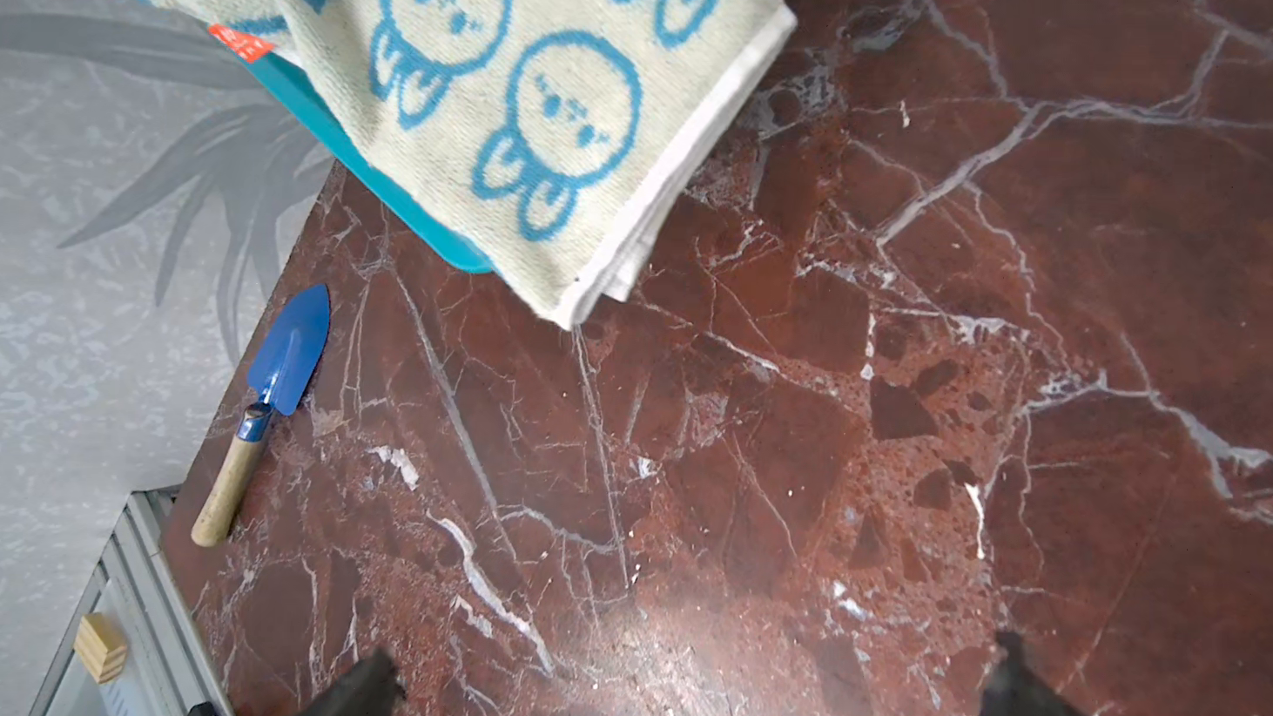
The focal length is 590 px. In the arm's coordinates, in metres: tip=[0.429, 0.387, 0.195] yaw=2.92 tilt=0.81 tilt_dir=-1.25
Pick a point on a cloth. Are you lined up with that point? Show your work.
Cloth: pixel (535, 35)
Where the gripper would land, going straight down: (873, 556)
Offset right in the picture ≈ -0.083 m
Offset up in the picture ≈ 0.175 m
Picture right, in the arm's axes = (cos(yaw), sin(yaw)) = (cos(2.92), sin(2.92)) = (-0.976, 0.220)
Picture up, in the arm's axes = (-sin(yaw), cos(yaw)) = (-0.220, -0.976)
Move = offset right * picture right + offset up * picture up = -0.083 * (-0.976, 0.220) + 0.175 * (-0.220, -0.976) = (0.043, -0.189) m
New position = tip + move = (0.429, 0.387) + (0.043, -0.189) = (0.472, 0.198) m
Length of the move = sqrt(0.043^2 + (-0.189)^2) = 0.194 m
Lined up (within 0.02 m)? 0.194 >= 0.02, so no
